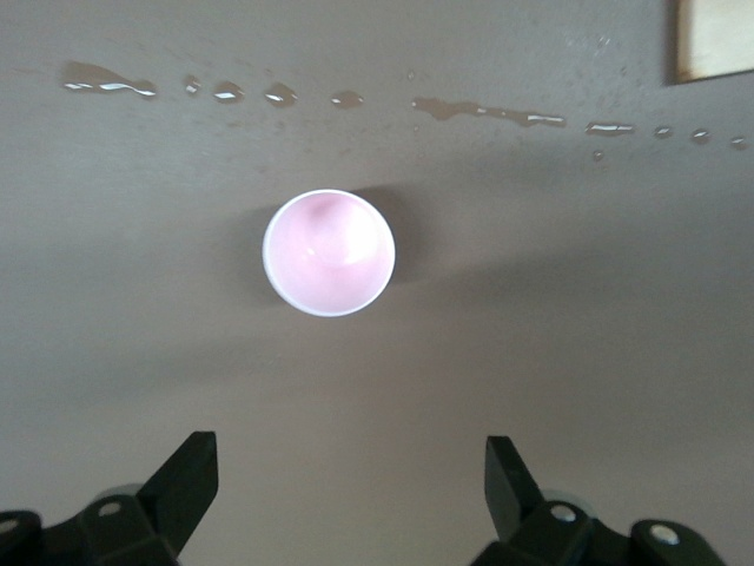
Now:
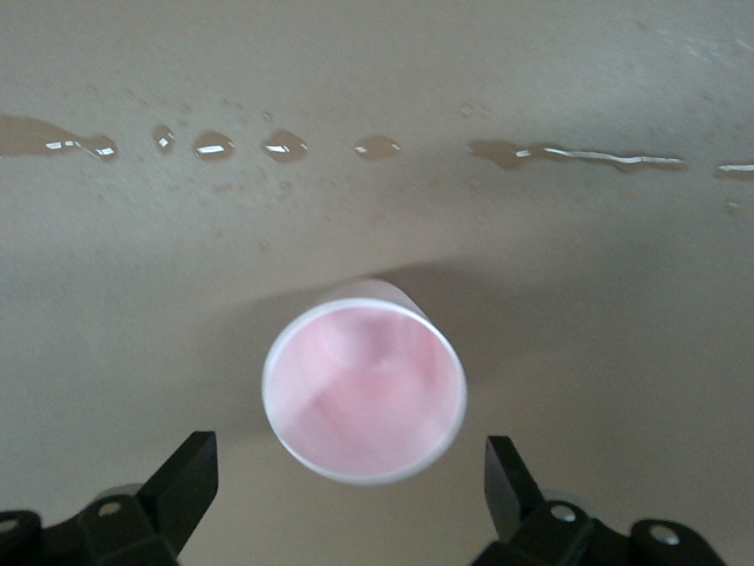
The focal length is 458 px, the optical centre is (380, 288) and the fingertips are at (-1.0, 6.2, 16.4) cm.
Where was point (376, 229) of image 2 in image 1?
[344, 160]
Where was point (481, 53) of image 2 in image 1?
[422, 34]
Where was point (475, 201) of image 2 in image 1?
[416, 142]
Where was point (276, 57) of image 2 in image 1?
[275, 28]
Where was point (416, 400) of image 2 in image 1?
[366, 275]
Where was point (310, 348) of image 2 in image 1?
[295, 236]
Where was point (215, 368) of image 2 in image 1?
[223, 261]
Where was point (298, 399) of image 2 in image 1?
[286, 268]
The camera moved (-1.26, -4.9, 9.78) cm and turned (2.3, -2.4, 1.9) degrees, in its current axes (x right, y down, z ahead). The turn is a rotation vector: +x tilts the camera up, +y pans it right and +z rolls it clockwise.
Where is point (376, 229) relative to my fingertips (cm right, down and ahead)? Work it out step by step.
Match in image 1: (344, 160)
Lens distortion: small
Corrected for the turn = (344, 160) rotated by (-2.3, 2.4, -1.9) degrees = (360, 181)
Parallax in y = 181 - 229 = -48 px
Pixels from centre = 181 - 288 = -107 px
Depth = (focal length × move down - pixels from centre × move ahead) / parallax = (458 × (-4.9) - (-107) × 9.78) / (-48) = (-2244.2 - (-1046.46)) / (-48) = -1197.74 / (-48) = 25.0 cm
Right of the camera = (x - centre x) × depth / focal length = (376 - 380) × 25.0 / 458 = -0.2 cm
Down from the camera = (y - centre y) × depth / focal length = (229 - 288) × 25.0 / 458 = -3.2 cm
From the fingertips = (right, down, depth) - fingertips = (-0.2, -3.2, 25.0) - (-1.0, 6.2, 16.4) = (0.8, -9.4, 8.6) cm
Between the fingers? no
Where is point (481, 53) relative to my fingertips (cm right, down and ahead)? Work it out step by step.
Match in image 1: (422, 34)
Lens distortion: small
Corrected for the turn = (422, 34) rotated by (-2.3, 2.4, -1.9) degrees = (432, 55)
Parallax in x = 432 - 481 = -49 px
Pixels from centre = 432 - 380 = 52 px
Depth = (focal length × move right - pixels from centre × move ahead) / parallax = (458 × (-1.26) - 52 × 9.78) / (-49) = (-577.08 - 508.56) / (-49) = -1085.64 / (-49) = 22.2 cm
Right of the camera = (x - centre x) × depth / focal length = (481 - 380) × 22.2 / 458 = 4.9 cm
Down from the camera = (y - centre y) × depth / focal length = (53 - 288) × 22.2 / 458 = -11.4 cm
From the fingertips = (right, down, depth) - fingertips = (4.9, -11.4, 22.2) - (-1.0, 6.2, 16.4) = (5.9, -17.6, 5.8) cm
Between the fingers? no
